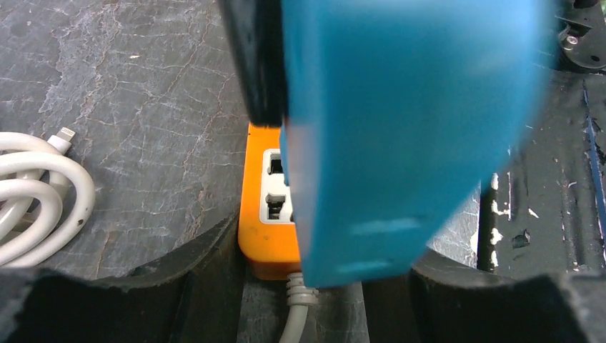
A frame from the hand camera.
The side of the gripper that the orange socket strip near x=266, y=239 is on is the left.
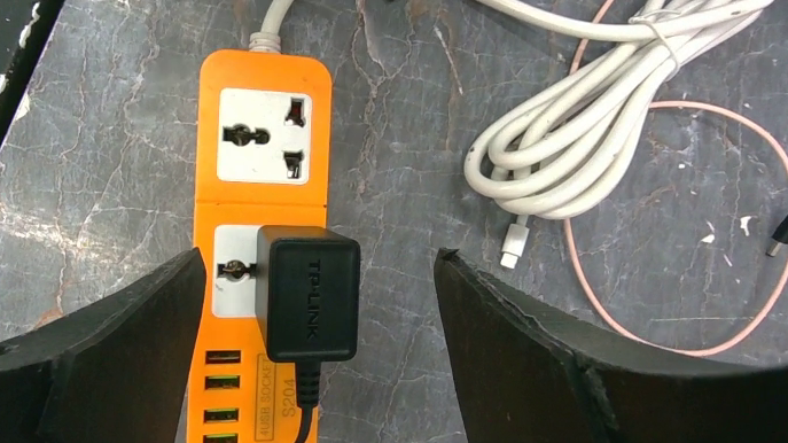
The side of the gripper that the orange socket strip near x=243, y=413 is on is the left.
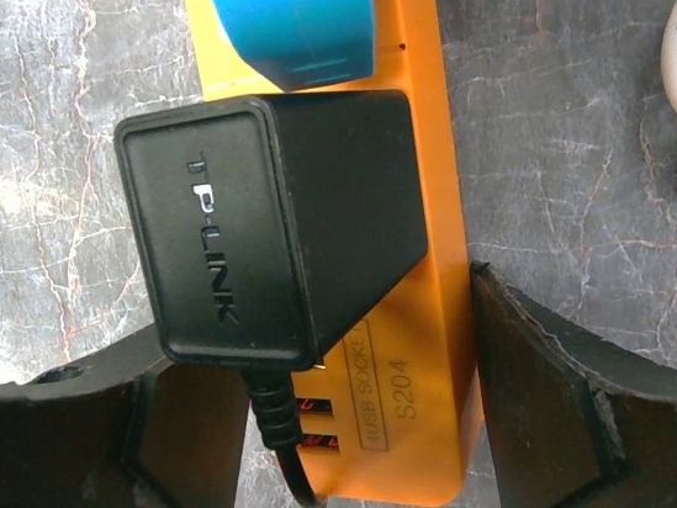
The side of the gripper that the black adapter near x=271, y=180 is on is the left.
